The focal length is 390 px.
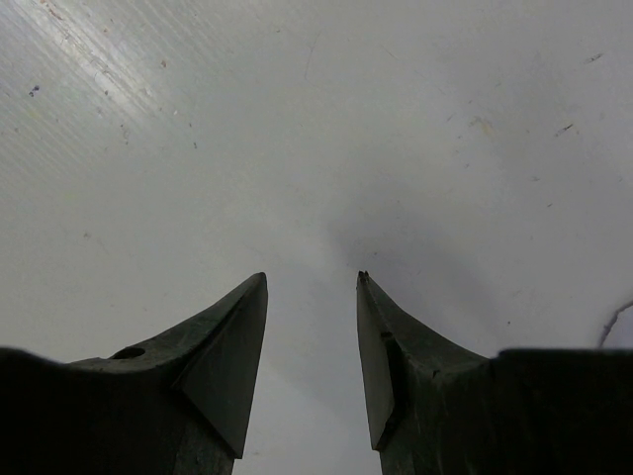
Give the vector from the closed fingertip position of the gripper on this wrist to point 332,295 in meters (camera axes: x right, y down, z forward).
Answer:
(0.010, 0.018, 0.088)

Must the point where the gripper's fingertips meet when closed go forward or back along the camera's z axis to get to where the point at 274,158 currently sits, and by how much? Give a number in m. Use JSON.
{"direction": "forward", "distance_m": 0.055}

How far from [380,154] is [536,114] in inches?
3.39

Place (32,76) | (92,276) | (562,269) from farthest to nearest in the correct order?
(562,269) > (92,276) > (32,76)

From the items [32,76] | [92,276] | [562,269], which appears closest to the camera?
[32,76]

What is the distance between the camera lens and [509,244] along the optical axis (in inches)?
9.21

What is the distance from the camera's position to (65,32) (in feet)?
0.576

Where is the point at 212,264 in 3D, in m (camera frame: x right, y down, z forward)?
(-0.065, 0.017, 0.224)

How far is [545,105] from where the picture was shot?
20.4 centimetres

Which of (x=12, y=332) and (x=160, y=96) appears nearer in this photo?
(x=160, y=96)

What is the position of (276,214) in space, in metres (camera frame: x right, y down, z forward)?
(-0.027, -0.012, 0.216)

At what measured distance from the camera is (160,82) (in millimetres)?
186

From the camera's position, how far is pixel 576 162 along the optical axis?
0.217m

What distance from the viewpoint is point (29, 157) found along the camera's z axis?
0.195 meters

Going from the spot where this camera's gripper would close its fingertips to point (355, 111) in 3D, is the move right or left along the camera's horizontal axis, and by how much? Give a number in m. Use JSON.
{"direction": "right", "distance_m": 0.021}

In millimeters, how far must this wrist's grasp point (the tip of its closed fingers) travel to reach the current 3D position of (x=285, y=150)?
84

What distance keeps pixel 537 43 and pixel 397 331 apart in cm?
18.0

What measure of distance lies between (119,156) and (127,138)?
0.011m

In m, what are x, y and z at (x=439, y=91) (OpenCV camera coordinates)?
(0.059, -0.073, 0.198)

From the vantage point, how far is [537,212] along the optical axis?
22.7 cm

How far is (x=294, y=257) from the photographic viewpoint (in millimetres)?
226

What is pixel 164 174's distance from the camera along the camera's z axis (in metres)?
0.203

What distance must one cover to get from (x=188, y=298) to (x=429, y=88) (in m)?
0.178

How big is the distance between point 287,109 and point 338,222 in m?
0.067

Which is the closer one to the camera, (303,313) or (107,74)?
(107,74)

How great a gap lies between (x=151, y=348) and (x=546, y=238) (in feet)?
0.756

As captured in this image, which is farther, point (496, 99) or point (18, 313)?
point (18, 313)
